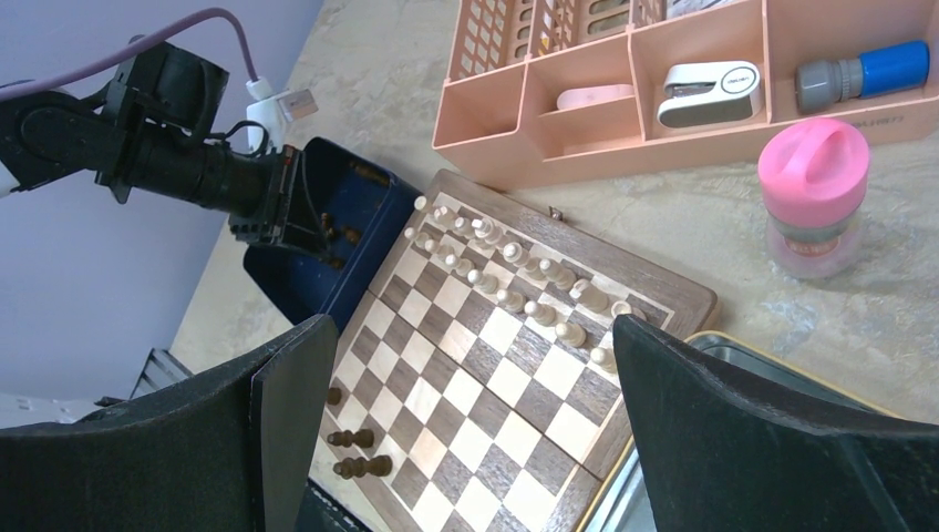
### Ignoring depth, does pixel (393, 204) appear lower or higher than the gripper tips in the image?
higher

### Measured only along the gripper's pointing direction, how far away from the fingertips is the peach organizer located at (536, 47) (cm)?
30.5 centimeters

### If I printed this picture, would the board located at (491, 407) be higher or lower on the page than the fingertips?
lower

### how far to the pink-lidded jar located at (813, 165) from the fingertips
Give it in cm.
16.5 centimeters

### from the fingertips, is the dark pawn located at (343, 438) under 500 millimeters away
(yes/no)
yes

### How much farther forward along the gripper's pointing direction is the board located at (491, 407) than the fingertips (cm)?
7.0 centimeters

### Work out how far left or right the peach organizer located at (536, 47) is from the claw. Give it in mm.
right: 49 millimeters

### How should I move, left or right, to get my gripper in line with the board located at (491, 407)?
right

